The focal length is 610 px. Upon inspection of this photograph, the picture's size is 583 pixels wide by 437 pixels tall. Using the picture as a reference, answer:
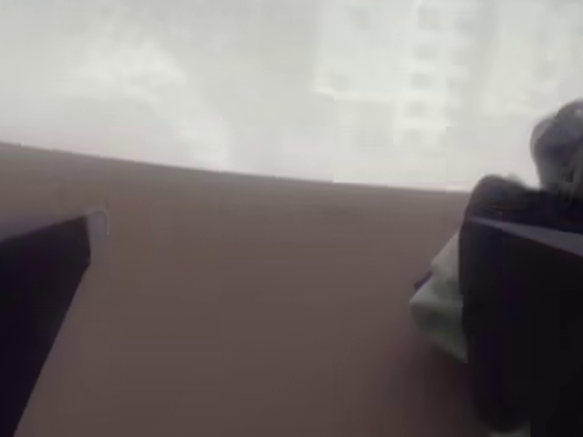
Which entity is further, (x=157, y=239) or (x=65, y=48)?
(x=65, y=48)

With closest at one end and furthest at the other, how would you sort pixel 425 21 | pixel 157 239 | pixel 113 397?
pixel 113 397
pixel 157 239
pixel 425 21

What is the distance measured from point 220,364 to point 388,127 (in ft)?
1.300

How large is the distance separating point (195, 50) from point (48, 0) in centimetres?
19.7

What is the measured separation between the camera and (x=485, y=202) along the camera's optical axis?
1.179 feet

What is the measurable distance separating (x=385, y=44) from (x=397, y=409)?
420 mm

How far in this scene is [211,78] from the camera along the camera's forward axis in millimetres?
678

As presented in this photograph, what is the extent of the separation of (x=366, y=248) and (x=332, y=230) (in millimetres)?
32

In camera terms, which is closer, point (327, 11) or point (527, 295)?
point (527, 295)

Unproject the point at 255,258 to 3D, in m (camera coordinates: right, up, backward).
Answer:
(-0.026, -0.030, -0.449)

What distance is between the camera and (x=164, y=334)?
0.387m

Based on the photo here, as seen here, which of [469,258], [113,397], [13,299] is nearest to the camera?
[13,299]

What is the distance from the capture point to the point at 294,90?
0.674 meters

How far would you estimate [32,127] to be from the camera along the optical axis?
734mm

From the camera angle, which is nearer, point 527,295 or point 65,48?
point 527,295

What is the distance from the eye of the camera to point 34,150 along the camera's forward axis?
1.774ft

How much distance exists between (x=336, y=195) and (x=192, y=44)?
277 mm

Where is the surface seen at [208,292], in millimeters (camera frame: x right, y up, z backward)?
(-57, -53, -419)

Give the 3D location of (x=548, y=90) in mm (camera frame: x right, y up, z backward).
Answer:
(291, 133, -626)

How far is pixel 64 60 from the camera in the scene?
68.8cm

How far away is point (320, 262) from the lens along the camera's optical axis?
45.0 cm

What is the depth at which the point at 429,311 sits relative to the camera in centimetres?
36.8

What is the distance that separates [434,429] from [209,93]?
1.567ft
